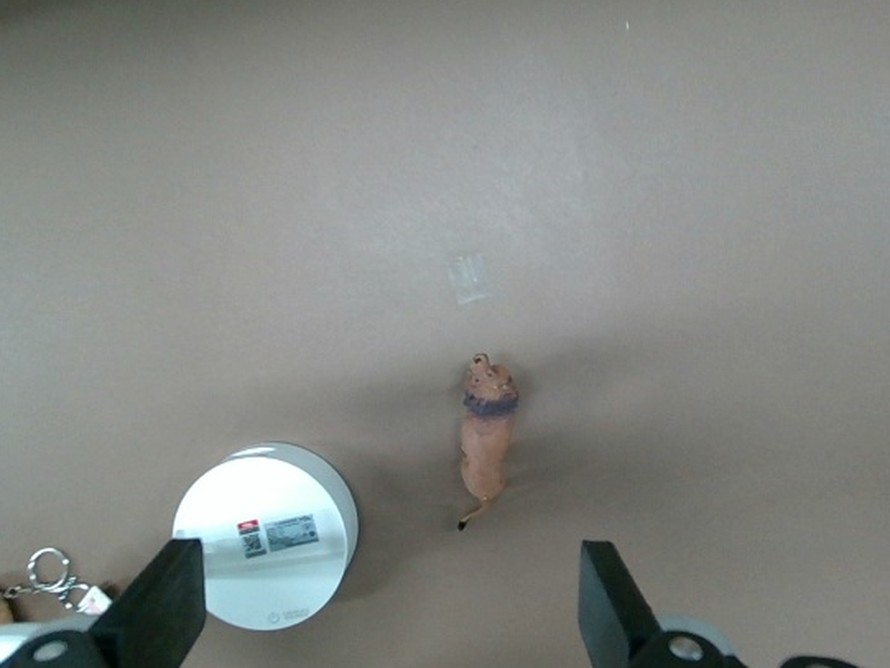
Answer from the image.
> Along the line the hand is pointing, how far ahead of the fingertips does the stand near (x=264, y=535) lie? Roughly is fine.
0.25 meters forward.
> distance left right from fingers to the stand near (x=264, y=535)? Roughly is fine.
Maybe 0.10 meters left.
